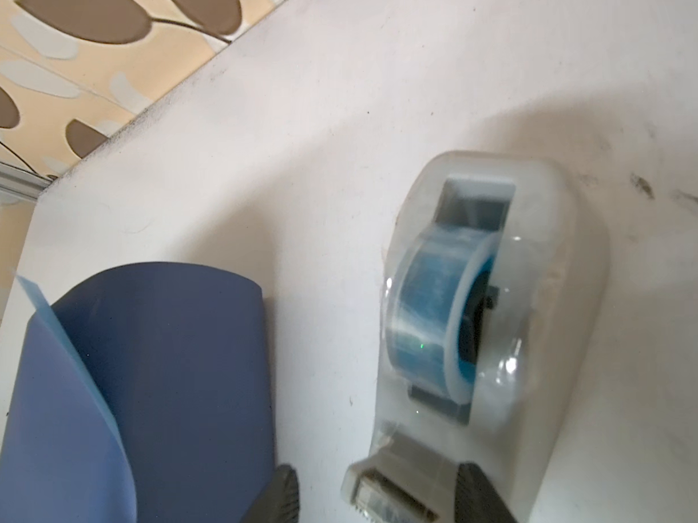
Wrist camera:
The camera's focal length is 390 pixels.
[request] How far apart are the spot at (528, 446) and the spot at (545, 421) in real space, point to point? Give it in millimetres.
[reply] 10 millimetres
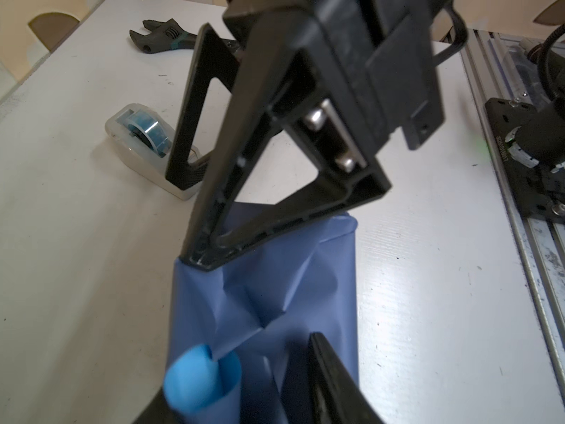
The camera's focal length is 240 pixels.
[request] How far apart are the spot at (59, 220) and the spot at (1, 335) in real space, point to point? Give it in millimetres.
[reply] 109 millimetres
